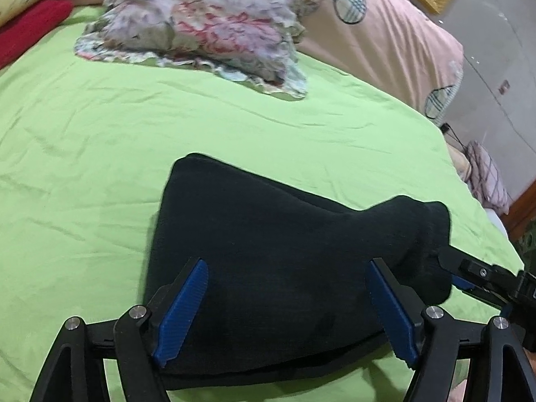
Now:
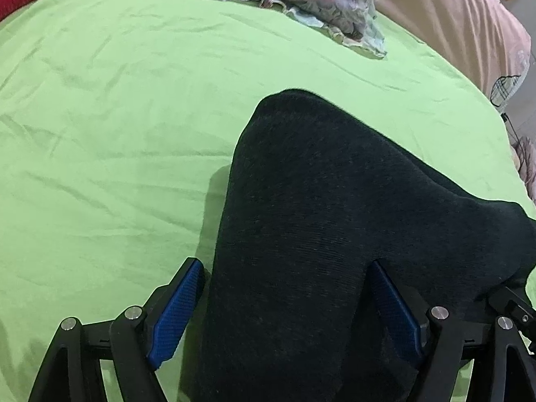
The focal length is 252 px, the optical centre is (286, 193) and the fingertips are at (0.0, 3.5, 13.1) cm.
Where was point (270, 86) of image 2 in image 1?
[194, 145]
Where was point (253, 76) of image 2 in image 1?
[181, 137]
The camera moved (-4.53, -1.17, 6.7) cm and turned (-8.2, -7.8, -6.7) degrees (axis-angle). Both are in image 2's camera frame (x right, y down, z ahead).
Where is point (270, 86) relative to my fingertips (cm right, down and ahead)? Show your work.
Same point in image 1: (194, 145)
Lens distortion: too large to triangulate
Estimated depth ≈ 21.4 cm
Right of the camera ≈ -1.5 cm
Down from the camera ≈ -9.6 cm
From the fingertips = (right, down, depth) − fingertips = (-1.5, -9.6, 21.4) − (0.0, 3.5, 13.1) = (-1.5, -13.1, 8.3) cm
Between the fingers? no
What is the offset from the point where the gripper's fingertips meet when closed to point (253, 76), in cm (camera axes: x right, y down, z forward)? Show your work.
Same point in image 1: (181, 137)
Lens distortion: too large to triangulate
Estimated depth ≈ 21.2 cm
Right of the camera ≈ -3.0 cm
Down from the camera ≈ -10.7 cm
From the fingertips = (right, down, depth) − fingertips = (-3.0, -10.7, 21.2) − (0.0, 3.5, 13.1) = (-3.0, -14.2, 8.1) cm
Between the fingers? no
